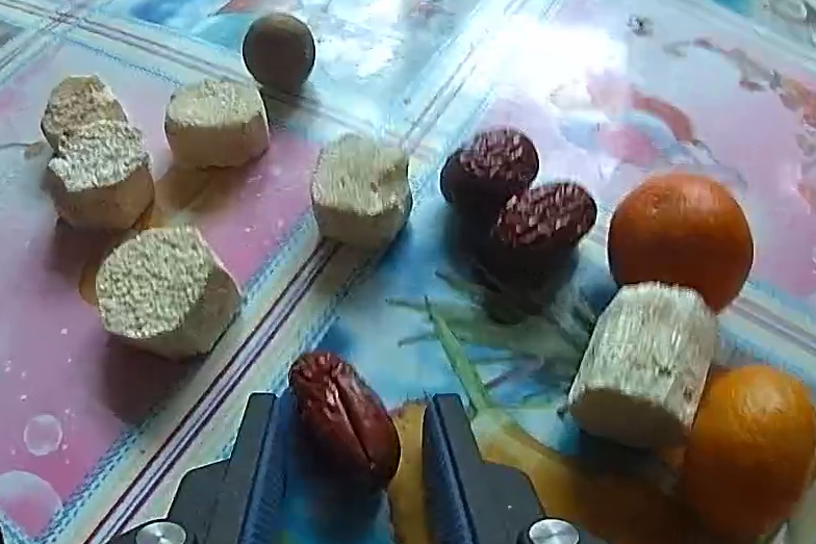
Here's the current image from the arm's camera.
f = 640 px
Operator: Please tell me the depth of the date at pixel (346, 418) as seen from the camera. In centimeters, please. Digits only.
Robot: 12
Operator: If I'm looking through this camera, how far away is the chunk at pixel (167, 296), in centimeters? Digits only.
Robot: 13
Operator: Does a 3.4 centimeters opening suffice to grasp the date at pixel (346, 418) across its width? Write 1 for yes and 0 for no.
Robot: 1
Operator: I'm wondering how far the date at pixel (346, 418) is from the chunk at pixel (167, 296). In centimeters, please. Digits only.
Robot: 4
